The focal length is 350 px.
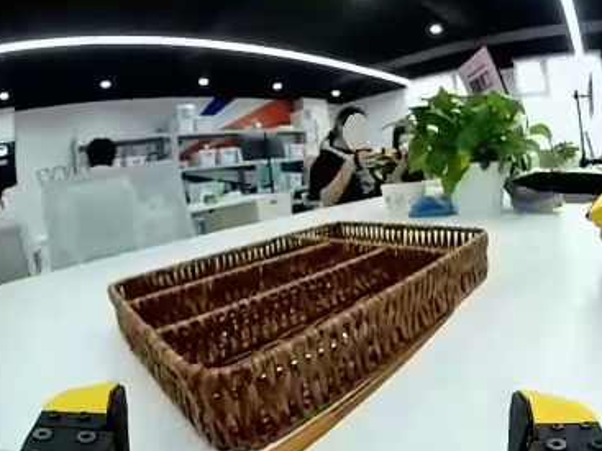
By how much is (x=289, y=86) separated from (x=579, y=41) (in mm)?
4204

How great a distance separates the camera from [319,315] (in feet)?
0.954

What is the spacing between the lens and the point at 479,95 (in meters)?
0.678

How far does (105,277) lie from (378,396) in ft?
1.943

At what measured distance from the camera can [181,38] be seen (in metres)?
3.060

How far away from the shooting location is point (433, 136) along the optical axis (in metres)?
0.723

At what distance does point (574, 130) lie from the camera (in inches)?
126.15

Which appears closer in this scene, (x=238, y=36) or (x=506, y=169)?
(x=506, y=169)

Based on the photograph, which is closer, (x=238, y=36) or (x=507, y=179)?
(x=507, y=179)

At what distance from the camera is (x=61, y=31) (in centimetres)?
228.0

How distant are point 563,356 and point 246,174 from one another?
428.7cm

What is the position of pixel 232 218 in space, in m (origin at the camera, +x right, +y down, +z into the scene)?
(-0.624, -0.058, 3.097)

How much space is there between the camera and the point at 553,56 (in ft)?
10.678

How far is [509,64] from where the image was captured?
12.355 feet

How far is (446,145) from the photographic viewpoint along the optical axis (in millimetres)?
709

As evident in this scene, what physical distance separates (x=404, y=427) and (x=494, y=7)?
4.093 m

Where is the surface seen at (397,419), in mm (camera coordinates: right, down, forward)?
(50, 104, 160)

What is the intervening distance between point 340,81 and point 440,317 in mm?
5355

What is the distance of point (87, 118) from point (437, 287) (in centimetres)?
471.2

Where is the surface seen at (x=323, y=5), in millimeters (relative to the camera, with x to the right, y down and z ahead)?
(197, -2171, 2919)

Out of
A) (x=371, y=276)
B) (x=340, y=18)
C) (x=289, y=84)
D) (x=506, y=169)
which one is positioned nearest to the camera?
(x=371, y=276)

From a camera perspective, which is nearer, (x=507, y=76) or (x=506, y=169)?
(x=506, y=169)

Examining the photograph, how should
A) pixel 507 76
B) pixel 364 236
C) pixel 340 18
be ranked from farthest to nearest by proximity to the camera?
pixel 507 76 > pixel 340 18 > pixel 364 236
